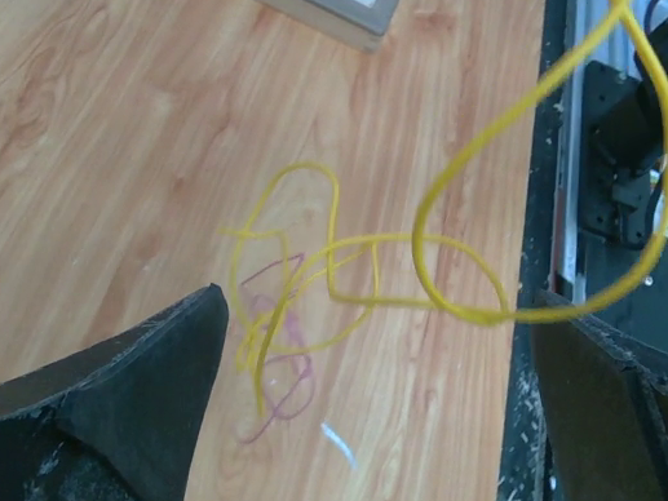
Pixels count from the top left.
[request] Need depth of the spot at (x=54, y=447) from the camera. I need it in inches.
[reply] 2.9 inches
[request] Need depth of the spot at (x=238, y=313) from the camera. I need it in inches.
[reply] 14.3 inches
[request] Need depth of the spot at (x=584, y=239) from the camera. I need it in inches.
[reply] 18.0 inches
